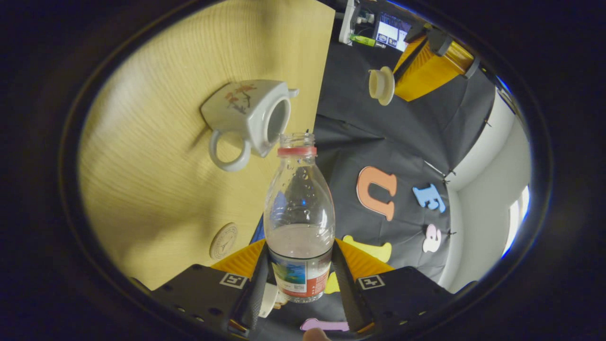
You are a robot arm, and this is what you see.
### From the camera, how far is the spot at (343, 236) in mm?
642

### Compute the depth of the spot at (266, 246) in camera coordinates. Report lengths in mm.
127

### Is the spot at (327, 224) less than 50mm from the camera? Return a boolean.
False

### Straight-line distance, the spot at (266, 246) to the spot at (401, 279) in mm?
111

### Which one is more distant from the lens: the spot at (392, 275) or the spot at (288, 201)?
spot at (288, 201)

### Report the depth value at the spot at (401, 279). Report lengths in mm.
60

### camera to the spot at (290, 231) distance pls
Report lengths in mm.
106

